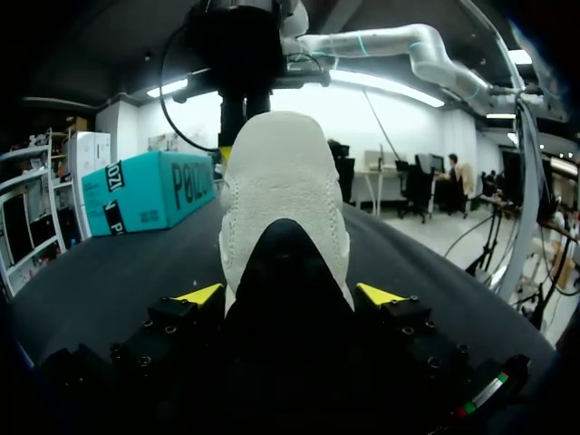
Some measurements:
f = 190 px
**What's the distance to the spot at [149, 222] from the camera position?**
Roughly 315 mm.

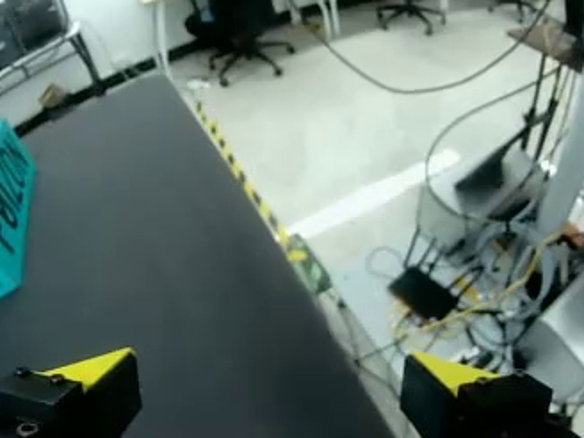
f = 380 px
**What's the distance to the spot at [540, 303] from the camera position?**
Roughly 866 mm.

